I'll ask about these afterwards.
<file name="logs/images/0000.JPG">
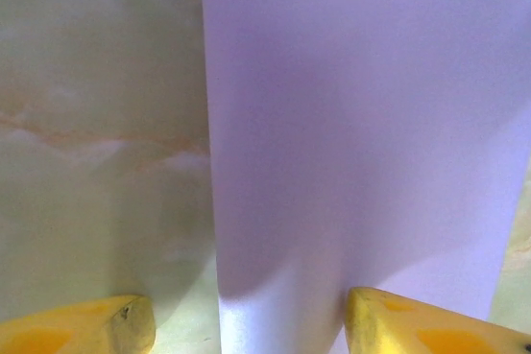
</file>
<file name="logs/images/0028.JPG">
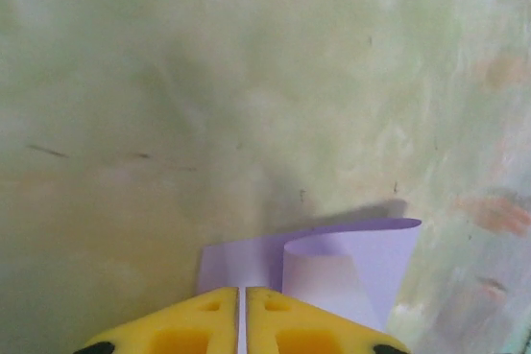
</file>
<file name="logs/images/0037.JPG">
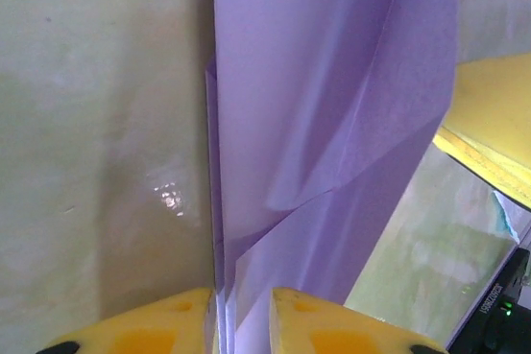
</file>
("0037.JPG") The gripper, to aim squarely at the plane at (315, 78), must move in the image up.
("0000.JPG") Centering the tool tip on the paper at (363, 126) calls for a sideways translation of 2.8 cm to the right.
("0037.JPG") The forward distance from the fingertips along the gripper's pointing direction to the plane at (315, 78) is 3.4 cm.
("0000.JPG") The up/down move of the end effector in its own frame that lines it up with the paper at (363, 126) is 3.8 cm up.
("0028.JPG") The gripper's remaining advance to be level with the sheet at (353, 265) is 2.5 cm.
